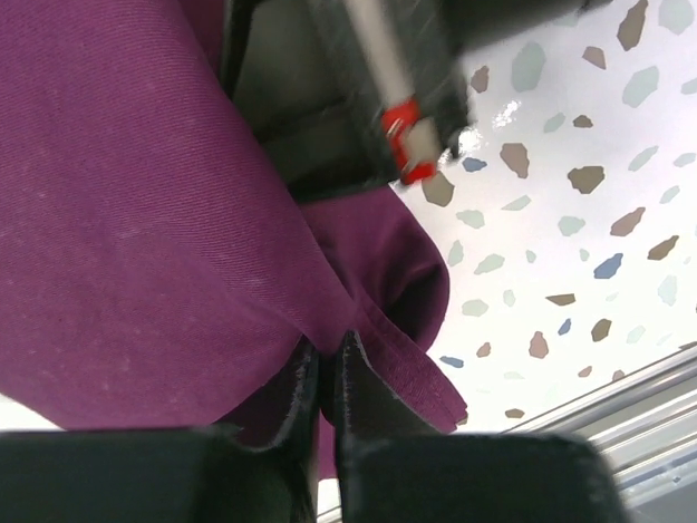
Question: Estimate depth: pixel 307,219. (Unit: meters) Number only.
Answer: 0.183

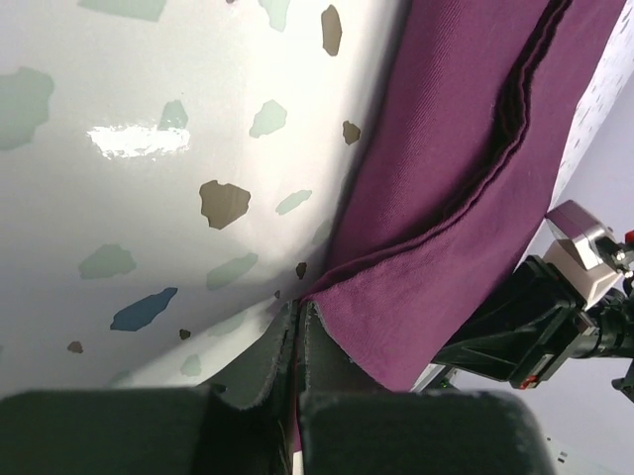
Question: Estimate depth: pixel 313,192. (Unit: meters) Number only.
Answer: 0.142

